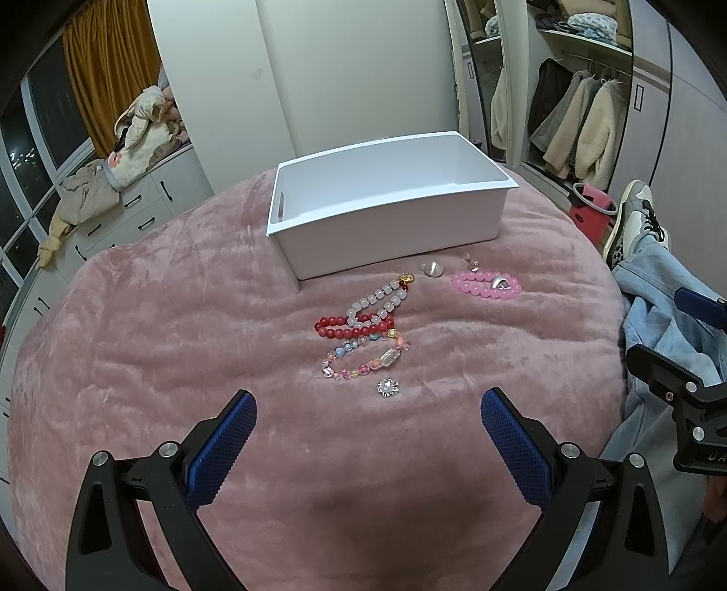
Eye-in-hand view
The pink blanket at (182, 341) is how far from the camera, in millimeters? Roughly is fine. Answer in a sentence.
The range from the camera to the pink blanket at (182, 341) is 321 millimetres.
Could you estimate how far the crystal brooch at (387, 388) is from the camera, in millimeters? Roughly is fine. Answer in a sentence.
The crystal brooch at (387, 388) lies at roughly 258 millimetres from the camera.
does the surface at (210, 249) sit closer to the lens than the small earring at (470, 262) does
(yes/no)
No.
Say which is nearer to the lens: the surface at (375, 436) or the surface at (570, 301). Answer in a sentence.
Of the two, the surface at (375, 436) and the surface at (570, 301), the one nearest the camera is the surface at (375, 436).
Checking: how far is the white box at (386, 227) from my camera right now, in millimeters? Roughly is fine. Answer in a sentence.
The white box at (386, 227) is at a depth of 303 millimetres.
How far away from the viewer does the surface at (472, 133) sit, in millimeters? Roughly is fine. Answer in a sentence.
Along the camera's viewing axis, the surface at (472, 133) is 1705 millimetres out.
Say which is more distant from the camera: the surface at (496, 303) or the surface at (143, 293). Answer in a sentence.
When the surface at (496, 303) and the surface at (143, 293) are compared by camera distance, the farther is the surface at (143, 293).
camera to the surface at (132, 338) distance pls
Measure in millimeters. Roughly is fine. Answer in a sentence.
Seen from the camera, the surface at (132, 338) lies at a depth of 328 millimetres.
